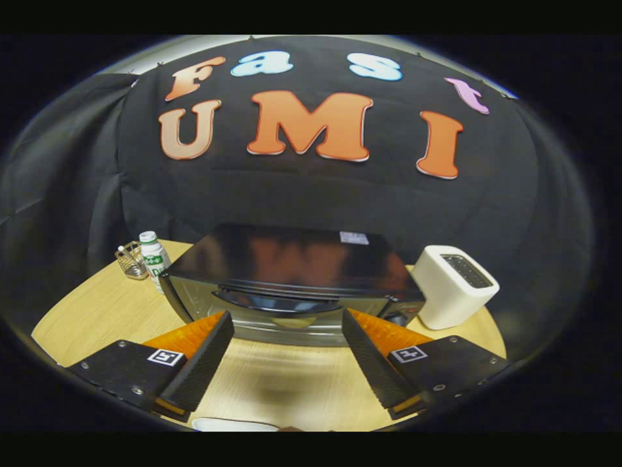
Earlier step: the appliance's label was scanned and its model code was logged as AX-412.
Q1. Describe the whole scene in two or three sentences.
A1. A two-fingered gripper with orange inner parts reaches over a light wooden table toward a dark, glossy box-shaped appliance. A white rounded appliance stands to its right, and a white and green bottle and a small wire holder stand to its left. Behind the table hangs a black cloth with colorful cutout letters on it.

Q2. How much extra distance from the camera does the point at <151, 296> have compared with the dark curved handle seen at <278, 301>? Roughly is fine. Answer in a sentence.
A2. I'd say 16 cm.

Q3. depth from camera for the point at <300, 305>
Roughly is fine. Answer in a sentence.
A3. The depth is 22 cm.

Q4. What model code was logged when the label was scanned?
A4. AX-412

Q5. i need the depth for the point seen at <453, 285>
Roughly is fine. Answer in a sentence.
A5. That's 31 cm.

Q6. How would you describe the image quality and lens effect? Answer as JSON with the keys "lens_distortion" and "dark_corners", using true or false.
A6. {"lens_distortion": true, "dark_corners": true}

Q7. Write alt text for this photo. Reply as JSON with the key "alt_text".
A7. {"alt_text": "Fisheye view of a gripper facing a dark appliance on a wooden table, with letters spelling Fast UMI on a black cloth behind it"}

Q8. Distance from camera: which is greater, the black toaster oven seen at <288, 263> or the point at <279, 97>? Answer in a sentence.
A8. The point at <279, 97> is the more distant one.

